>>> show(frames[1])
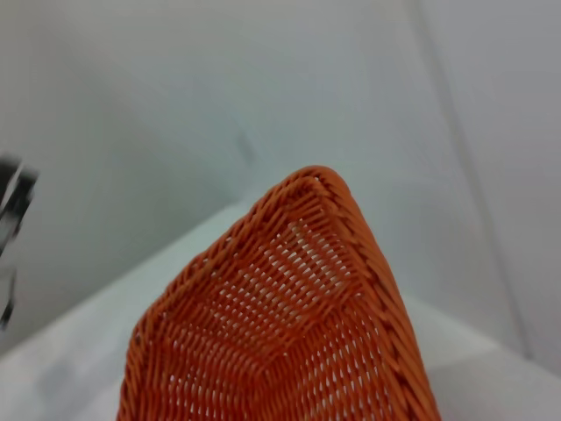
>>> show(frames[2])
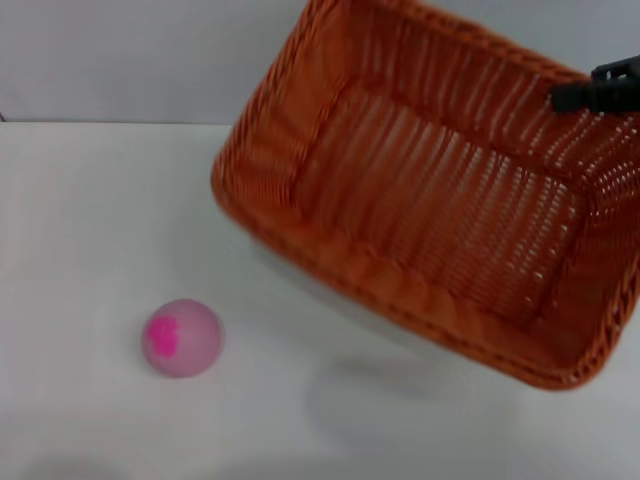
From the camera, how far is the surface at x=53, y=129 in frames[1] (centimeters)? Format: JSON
{"value_cm": 96.6}
